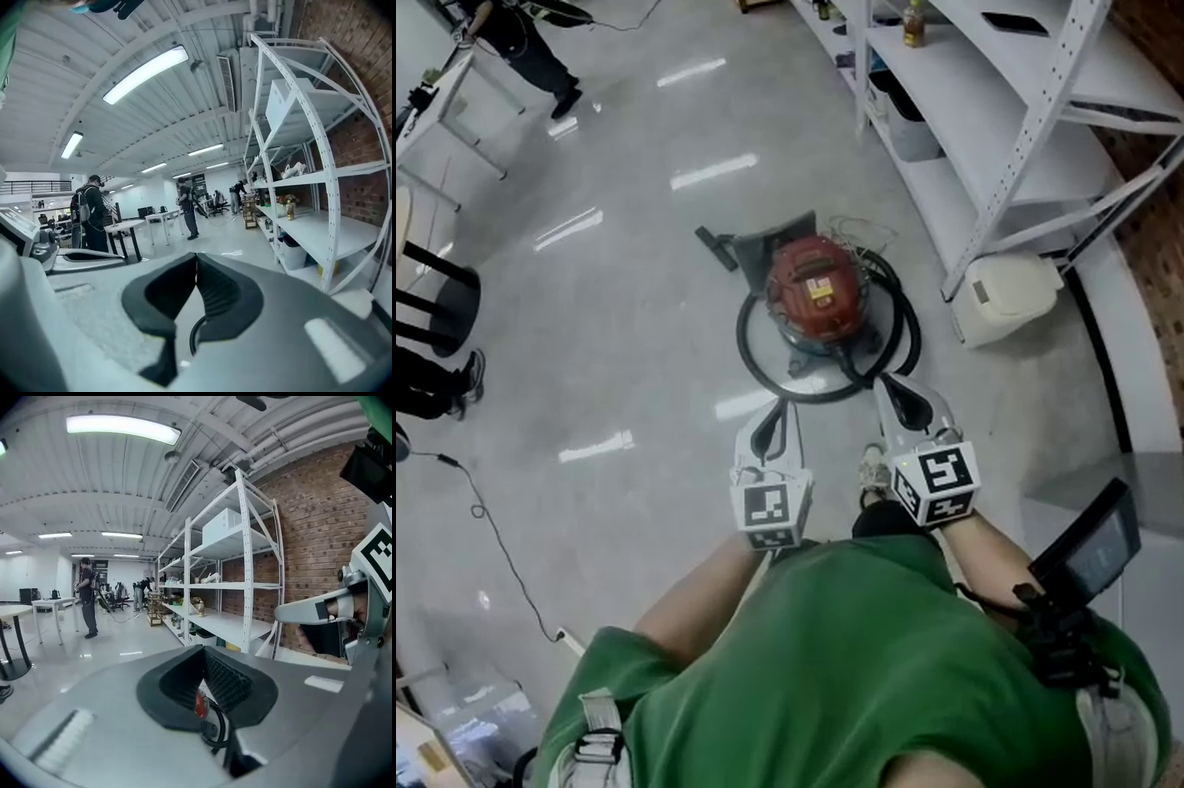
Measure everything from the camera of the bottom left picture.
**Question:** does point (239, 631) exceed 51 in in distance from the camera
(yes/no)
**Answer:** no

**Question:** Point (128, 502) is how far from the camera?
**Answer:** approximately 70.9 in

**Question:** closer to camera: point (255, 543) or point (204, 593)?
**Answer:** point (255, 543)

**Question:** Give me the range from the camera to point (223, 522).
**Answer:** approximately 36.4 in

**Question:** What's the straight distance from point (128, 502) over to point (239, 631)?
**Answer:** approximately 115.5 in

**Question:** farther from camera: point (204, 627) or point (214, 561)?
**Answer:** point (214, 561)

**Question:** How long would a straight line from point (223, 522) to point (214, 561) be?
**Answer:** approximately 37.3 in

